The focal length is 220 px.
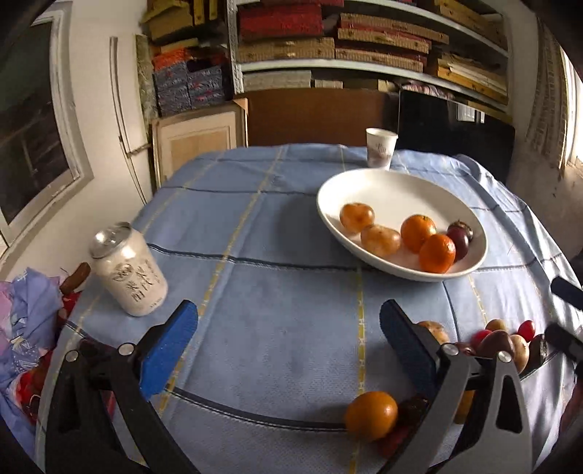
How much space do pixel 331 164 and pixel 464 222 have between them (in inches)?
12.12

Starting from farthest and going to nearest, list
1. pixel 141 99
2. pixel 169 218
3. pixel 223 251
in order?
1. pixel 141 99
2. pixel 169 218
3. pixel 223 251

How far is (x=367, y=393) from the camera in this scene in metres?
0.122

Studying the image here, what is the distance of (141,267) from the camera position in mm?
179

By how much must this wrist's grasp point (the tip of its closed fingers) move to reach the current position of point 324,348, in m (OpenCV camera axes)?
(0.031, 0.058, 0.046)

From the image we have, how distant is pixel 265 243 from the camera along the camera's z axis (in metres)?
0.283

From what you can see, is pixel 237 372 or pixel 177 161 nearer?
pixel 237 372

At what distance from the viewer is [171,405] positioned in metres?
0.132

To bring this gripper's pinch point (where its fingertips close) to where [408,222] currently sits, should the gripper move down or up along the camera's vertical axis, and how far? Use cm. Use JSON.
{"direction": "up", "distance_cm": 5.6}

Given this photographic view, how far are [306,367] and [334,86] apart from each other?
4.409 ft

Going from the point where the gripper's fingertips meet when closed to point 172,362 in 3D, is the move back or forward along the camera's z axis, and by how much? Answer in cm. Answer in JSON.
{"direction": "back", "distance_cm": 5.3}

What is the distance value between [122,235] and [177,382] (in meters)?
0.143

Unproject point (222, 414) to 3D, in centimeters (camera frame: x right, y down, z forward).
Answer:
(-5.2, 13.6, 13.2)

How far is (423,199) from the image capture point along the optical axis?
0.337 metres

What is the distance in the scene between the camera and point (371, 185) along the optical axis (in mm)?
361

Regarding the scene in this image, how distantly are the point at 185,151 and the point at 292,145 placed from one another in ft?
3.111

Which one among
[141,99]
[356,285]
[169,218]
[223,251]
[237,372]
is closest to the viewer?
[237,372]

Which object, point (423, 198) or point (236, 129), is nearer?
point (423, 198)

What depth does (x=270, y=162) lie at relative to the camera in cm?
49.8

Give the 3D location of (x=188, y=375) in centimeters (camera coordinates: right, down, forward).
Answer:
(-8.7, 11.8, 15.6)

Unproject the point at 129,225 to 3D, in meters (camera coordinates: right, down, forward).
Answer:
(-0.157, -0.015, 0.181)

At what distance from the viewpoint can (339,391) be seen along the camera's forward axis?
0.477 feet

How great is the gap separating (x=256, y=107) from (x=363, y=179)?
1044 millimetres

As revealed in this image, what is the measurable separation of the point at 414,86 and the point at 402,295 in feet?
4.576

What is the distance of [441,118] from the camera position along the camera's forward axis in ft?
2.989

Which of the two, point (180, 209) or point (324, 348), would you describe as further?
point (180, 209)

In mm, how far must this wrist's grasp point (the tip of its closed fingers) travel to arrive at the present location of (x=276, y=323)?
81
